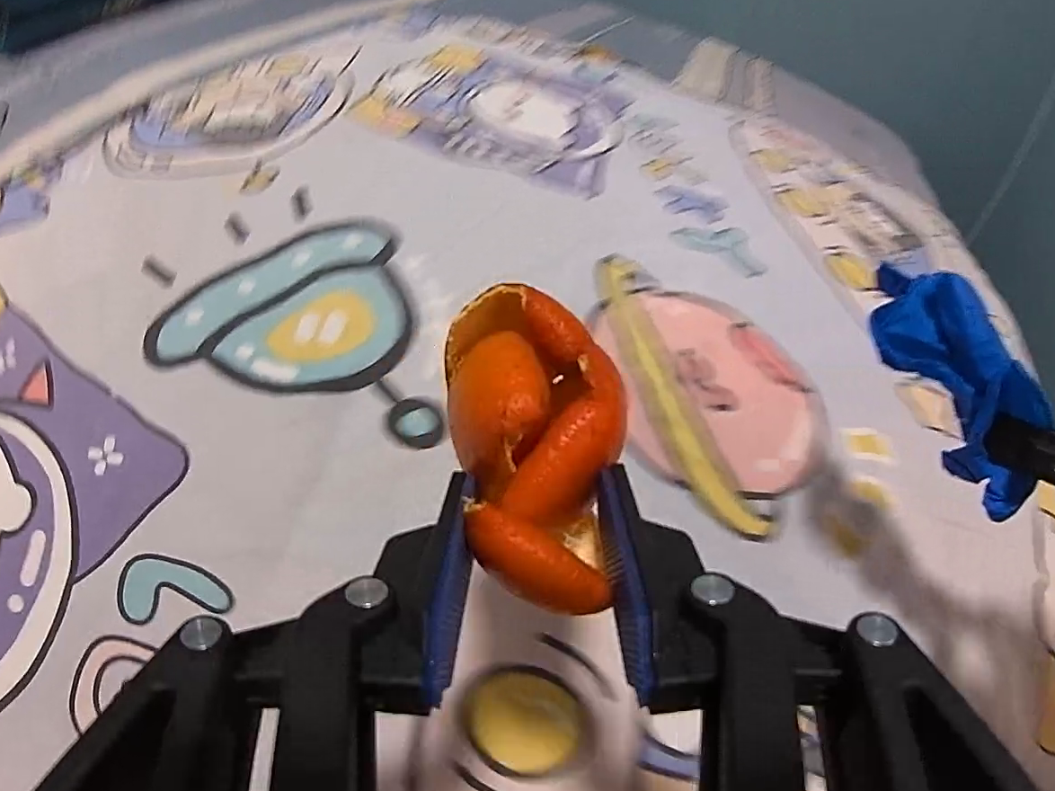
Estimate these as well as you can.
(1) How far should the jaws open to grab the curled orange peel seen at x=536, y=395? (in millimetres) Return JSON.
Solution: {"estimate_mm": 38}
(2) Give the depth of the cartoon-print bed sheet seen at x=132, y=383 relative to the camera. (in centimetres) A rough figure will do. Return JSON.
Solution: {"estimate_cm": 22}
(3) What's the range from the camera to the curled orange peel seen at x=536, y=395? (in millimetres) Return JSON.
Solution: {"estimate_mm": 123}
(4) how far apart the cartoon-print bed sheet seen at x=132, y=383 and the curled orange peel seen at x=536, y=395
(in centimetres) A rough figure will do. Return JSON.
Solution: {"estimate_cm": 23}
